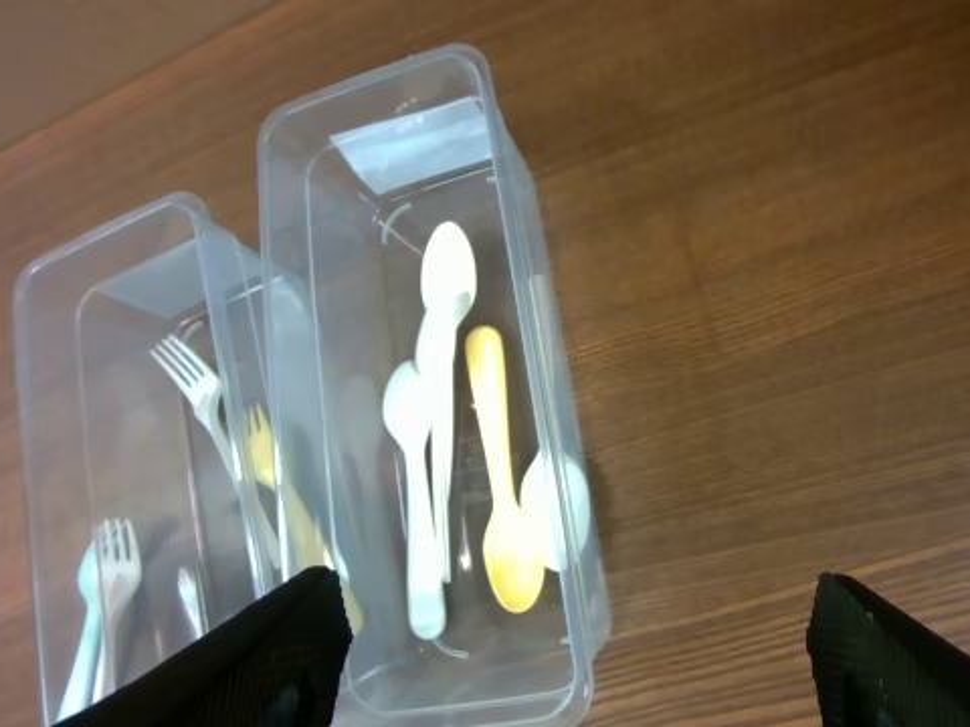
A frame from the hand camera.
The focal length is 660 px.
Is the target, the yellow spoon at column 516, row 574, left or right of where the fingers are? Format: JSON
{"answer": "left"}
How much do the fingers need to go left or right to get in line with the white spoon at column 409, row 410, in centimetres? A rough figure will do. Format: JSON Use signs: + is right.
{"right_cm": -10}
